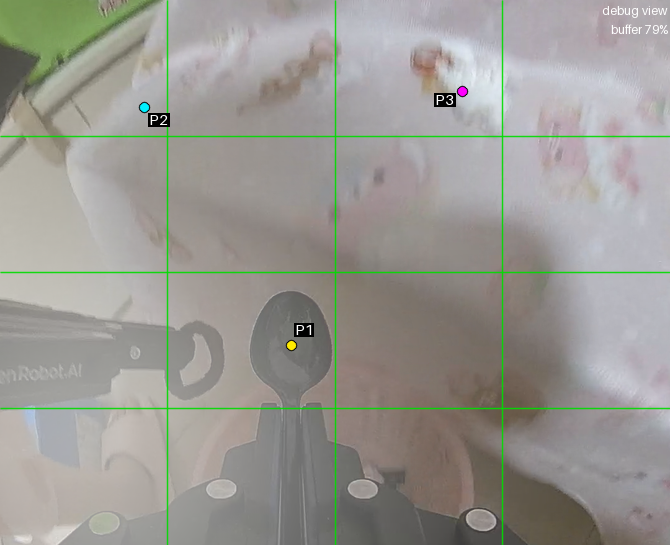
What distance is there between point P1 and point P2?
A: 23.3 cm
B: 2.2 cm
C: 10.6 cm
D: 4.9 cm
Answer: A
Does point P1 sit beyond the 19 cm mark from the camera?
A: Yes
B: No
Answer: B
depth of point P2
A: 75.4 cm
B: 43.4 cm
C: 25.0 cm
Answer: C
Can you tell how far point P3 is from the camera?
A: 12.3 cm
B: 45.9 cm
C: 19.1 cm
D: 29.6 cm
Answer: C
